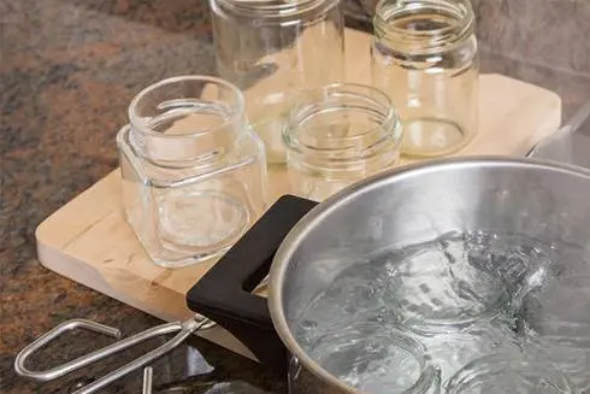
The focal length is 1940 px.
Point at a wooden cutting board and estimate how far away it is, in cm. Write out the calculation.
Location: (161, 289)
Opposite edges: (57, 271), (555, 94)
Size in the image = √((555 - 57)² + (271 - 94)²) = 529 px
Actual size ≈ 31.9 cm
Distance = focal length · actual size / size in the image = 1940 · 31.9 / 529 = 117.0 cm
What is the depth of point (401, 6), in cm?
122.8
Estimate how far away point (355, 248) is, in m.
1.003
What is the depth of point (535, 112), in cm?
124.5
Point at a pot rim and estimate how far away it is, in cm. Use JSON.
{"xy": [485, 159], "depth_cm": 100.1}
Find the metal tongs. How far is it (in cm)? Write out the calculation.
Location: (113, 375)
Opposite edges: (19, 375), (212, 324)
Size in the image = √((212 - 19)² + (375 - 324)²) = 200 px
Actual size ≈ 10.8 cm
Distance = focal length · actual size / size in the image = 1940 · 10.8 / 200 = 104.8 cm
